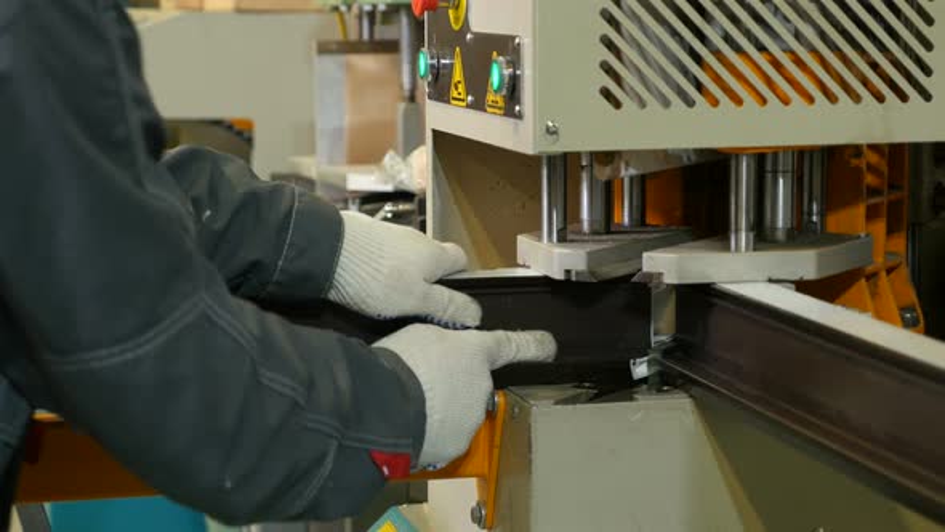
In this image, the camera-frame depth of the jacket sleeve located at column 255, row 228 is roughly 6.0 ft.
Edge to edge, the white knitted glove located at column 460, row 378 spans 0.3 ft.
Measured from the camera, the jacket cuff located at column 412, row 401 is 5.4 ft away.
